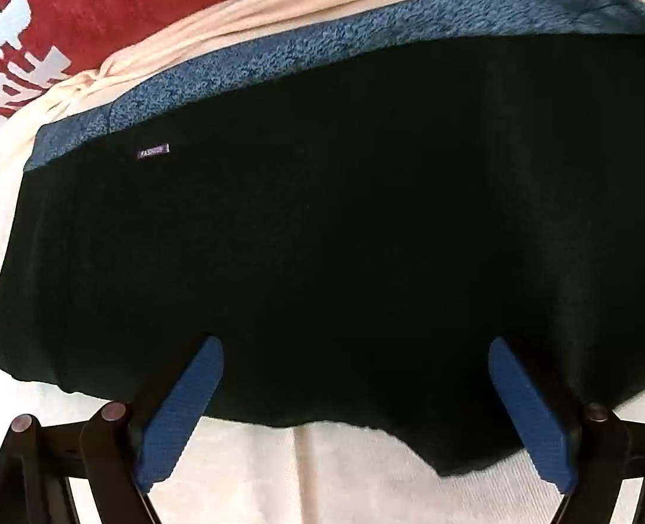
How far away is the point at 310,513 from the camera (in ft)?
0.460

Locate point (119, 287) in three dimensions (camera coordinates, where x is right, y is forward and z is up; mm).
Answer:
(-109, 174, -15)

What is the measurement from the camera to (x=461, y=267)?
5.13 inches

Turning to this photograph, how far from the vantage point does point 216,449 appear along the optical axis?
6.10 inches

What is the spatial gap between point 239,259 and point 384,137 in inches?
3.22

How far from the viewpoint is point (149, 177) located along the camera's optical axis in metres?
0.182

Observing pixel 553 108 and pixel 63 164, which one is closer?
pixel 553 108

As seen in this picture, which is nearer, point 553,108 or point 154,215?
point 553,108

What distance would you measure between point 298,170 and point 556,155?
0.370 feet

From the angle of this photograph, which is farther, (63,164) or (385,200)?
(63,164)

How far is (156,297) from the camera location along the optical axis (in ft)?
0.544

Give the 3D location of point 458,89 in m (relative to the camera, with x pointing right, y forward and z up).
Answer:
(0.060, 0.142, 0.077)

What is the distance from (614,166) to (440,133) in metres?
0.082

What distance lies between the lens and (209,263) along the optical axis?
0.525 ft

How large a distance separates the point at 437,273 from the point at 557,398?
0.067 metres

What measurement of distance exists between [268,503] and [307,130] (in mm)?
177

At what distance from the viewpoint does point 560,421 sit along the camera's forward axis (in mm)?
67

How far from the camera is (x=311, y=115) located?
161 mm

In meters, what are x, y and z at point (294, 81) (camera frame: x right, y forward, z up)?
(-0.016, 0.169, 0.091)

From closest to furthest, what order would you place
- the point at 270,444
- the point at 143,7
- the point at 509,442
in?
1. the point at 509,442
2. the point at 270,444
3. the point at 143,7

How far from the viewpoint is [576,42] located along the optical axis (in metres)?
0.128

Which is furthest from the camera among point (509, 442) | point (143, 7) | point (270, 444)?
point (143, 7)

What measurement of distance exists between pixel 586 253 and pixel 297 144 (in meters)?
0.134
